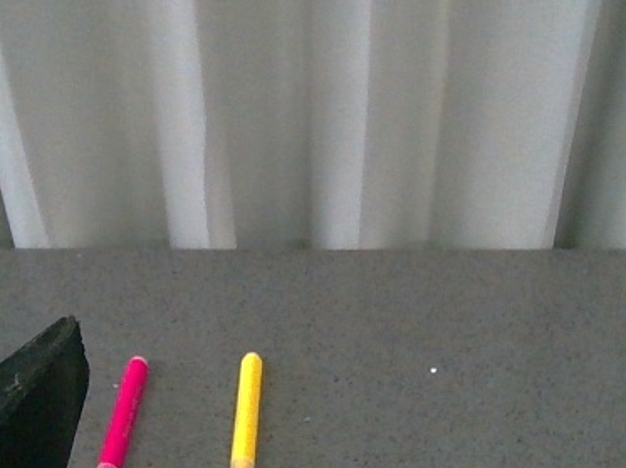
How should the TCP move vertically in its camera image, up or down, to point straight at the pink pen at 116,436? Down.
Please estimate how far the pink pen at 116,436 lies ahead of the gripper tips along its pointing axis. 221 millimeters.
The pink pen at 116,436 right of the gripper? No.
